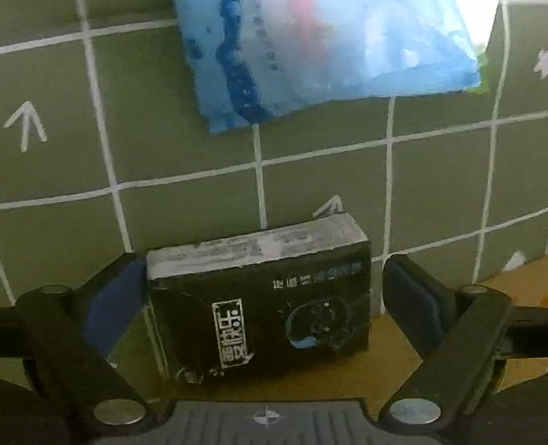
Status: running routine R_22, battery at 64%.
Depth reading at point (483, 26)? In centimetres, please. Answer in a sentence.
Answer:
It's 13.7 cm away.
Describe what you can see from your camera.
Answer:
A black pack with pale writing and a cartoon-like drawing sits between my two dark gripper fingers. It lies on a green cloth with a white grid and small white shapes. Beyond it is a shiny blue-and-white plastic pack, partly cut off by the top of the view.
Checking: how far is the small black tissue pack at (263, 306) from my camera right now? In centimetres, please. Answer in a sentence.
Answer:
It's 15.4 cm away.
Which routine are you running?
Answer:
I am running routine R_22.
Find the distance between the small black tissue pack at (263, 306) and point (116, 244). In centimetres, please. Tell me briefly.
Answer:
About 5.2 cm, straight-line.
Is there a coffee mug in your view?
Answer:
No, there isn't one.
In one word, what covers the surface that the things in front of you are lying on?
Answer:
Cloth
